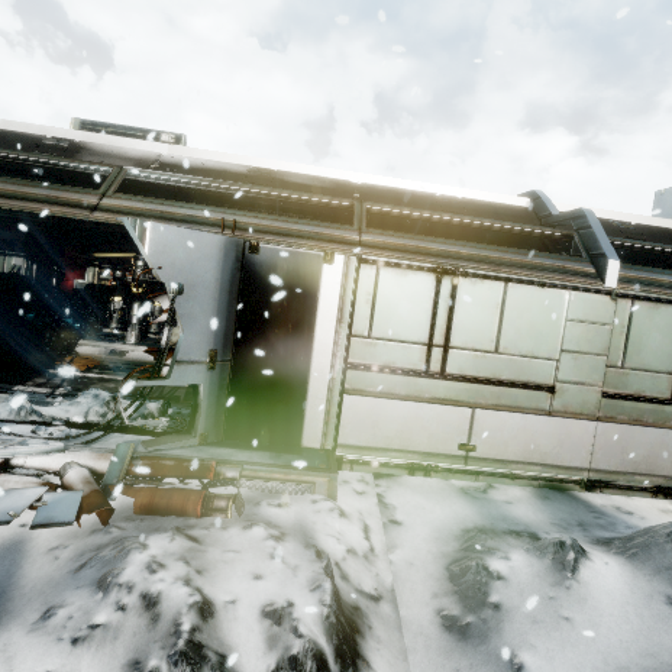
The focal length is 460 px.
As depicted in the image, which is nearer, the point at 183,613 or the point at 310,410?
the point at 183,613

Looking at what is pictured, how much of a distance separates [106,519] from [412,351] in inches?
156

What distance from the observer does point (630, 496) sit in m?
6.67

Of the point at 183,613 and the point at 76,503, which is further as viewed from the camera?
the point at 76,503

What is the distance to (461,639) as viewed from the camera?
3.99 m

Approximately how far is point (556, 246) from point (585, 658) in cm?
642

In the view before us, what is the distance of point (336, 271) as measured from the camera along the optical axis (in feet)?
20.4

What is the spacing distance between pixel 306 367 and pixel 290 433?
3.11ft

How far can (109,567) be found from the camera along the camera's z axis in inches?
138

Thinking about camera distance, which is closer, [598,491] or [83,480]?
[83,480]

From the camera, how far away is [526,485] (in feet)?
21.5

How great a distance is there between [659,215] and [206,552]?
1759cm

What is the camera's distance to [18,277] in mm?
13906

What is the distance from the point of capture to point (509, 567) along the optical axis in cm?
445

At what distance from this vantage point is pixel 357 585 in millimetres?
4270

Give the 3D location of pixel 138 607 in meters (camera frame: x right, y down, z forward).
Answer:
(-1.29, 1.77, 3.15)

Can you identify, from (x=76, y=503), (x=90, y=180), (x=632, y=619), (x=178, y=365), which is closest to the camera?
(x=632, y=619)

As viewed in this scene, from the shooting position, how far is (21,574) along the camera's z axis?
3.87 meters

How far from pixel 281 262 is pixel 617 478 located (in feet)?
18.5

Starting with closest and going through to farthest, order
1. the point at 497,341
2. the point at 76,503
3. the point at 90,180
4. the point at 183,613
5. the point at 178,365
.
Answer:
the point at 183,613
the point at 76,503
the point at 178,365
the point at 497,341
the point at 90,180

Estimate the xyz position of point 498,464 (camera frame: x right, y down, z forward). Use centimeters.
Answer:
(228, 178, 650)

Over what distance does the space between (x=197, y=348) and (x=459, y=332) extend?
3.44 m

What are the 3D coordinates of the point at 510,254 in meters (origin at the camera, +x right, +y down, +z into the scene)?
(2.60, -1.23, 6.78)
